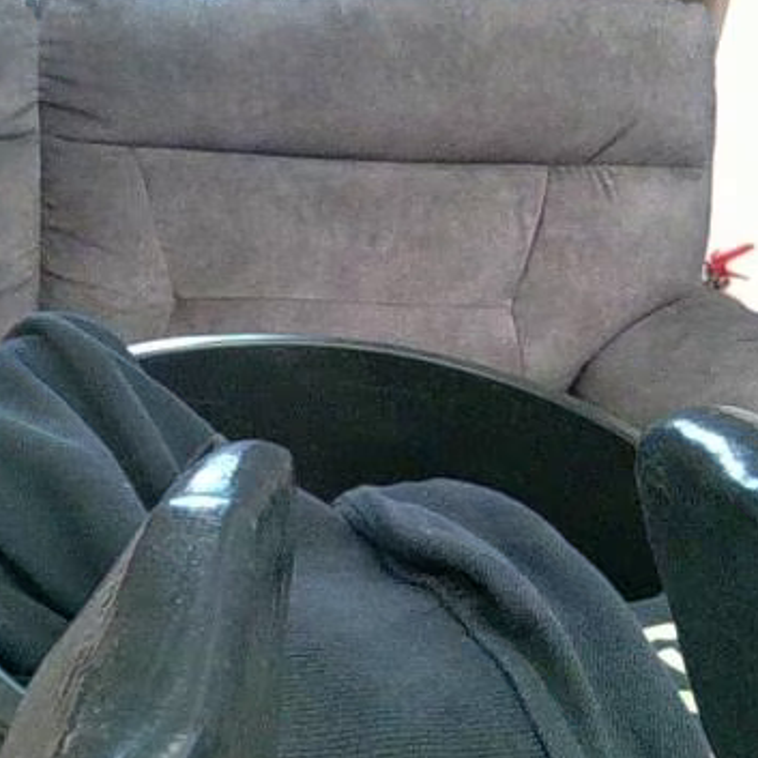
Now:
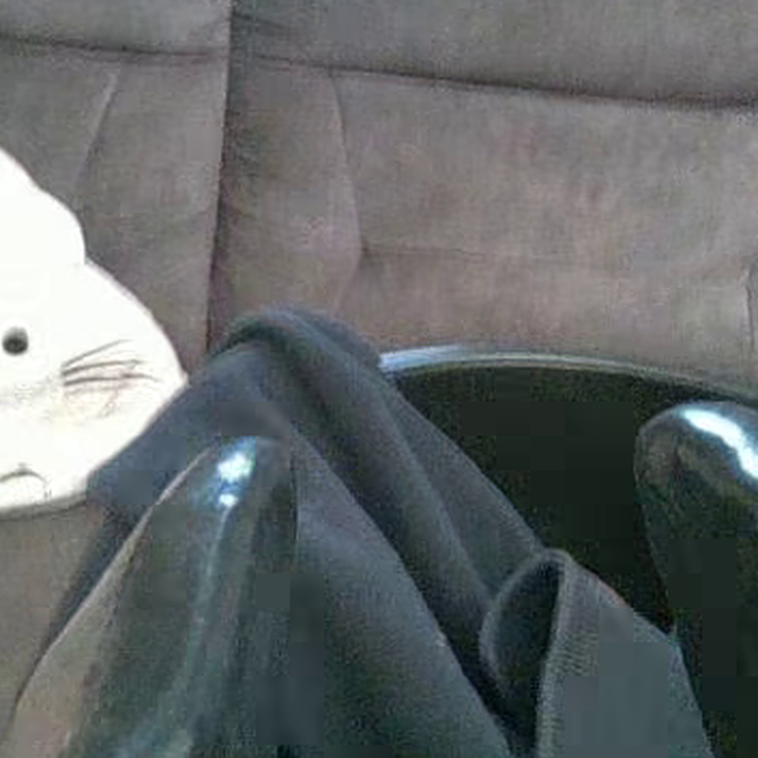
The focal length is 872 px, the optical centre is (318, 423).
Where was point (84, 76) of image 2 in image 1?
out of view
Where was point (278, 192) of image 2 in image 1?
[92, 255]
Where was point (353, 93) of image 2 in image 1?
[155, 166]
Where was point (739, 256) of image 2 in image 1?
[501, 286]
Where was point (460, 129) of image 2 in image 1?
[252, 193]
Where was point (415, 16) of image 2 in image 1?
[203, 98]
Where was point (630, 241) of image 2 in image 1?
[408, 280]
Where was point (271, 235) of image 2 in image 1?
[89, 293]
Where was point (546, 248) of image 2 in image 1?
[337, 290]
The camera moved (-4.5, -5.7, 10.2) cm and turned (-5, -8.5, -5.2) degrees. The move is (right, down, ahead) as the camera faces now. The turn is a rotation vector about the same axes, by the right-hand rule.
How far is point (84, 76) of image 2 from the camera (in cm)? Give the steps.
Match in image 1: out of view, so can't triangulate
Depth: about 85.9 cm
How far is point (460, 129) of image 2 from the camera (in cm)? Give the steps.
Match in image 1: (252, 193)
Lens distortion: small
Without the rotation = (252, 193) rotated by (5, 8.5, 5.2) degrees = (407, 110)
Disparity in x = 407 - 460 = -53 px
Pixels from centre = 407 - 318 = 89 px
Depth = (focal length * move right - pixels from centre * move ahead) / disparity = (872 * (-4.5) - 89 * 10.2) / (-53) = (-3924 - 907.8) / (-53) = -4831.8 / (-53) = 91.2 cm
